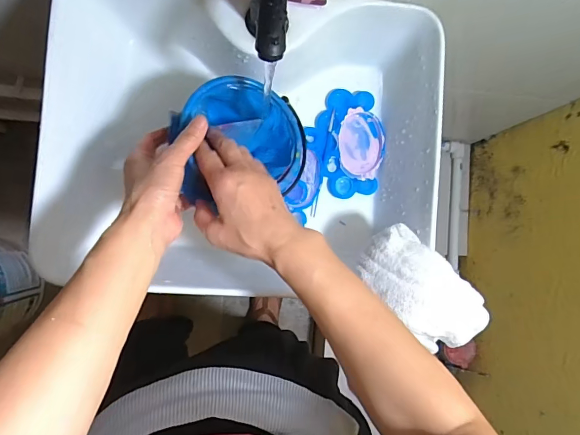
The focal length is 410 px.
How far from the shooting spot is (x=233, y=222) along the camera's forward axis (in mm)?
377

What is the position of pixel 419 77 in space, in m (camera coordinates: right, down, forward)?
(0.170, -0.183, 0.530)

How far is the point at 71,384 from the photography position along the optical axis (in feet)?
0.93

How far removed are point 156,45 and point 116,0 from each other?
0.224ft

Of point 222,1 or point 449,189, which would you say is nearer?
point 222,1

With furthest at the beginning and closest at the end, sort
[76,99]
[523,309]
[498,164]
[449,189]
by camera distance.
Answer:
[449,189] → [498,164] → [523,309] → [76,99]

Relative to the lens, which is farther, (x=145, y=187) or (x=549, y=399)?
(x=549, y=399)

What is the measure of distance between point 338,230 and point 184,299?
0.76 meters

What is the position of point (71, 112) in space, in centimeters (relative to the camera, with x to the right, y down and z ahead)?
(-25.8, -12.5, 48.9)

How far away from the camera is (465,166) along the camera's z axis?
3.634 feet

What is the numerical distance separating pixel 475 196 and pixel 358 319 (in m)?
0.88

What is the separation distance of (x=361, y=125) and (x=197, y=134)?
0.27 meters

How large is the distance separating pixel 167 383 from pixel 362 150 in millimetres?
395

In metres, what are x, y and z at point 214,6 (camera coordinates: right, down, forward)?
(-0.087, -0.244, 0.475)

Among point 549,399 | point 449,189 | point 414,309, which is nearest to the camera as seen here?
point 414,309

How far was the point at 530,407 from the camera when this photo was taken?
2.714ft

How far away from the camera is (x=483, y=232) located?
1039mm

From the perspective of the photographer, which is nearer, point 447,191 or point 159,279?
point 159,279

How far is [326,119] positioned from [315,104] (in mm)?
55

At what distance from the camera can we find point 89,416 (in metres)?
0.30

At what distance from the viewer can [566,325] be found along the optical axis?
771 mm

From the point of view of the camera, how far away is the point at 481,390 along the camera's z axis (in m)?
0.97

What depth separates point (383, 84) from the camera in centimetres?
58.7
